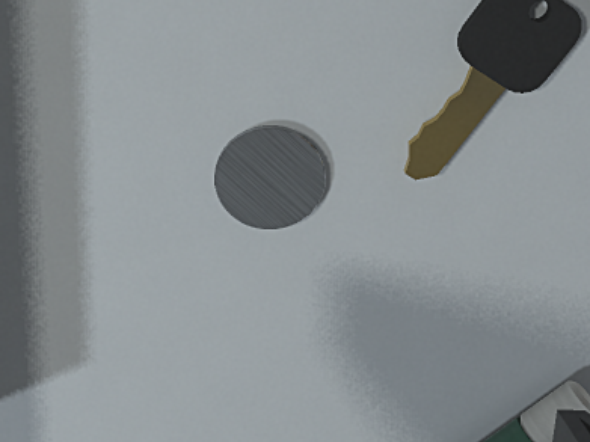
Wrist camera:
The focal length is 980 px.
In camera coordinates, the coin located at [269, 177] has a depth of 19 centimetres.
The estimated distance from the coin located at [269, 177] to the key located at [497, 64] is 5 centimetres.
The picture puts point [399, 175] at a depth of 20 centimetres.
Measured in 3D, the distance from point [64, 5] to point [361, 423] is 11 centimetres.
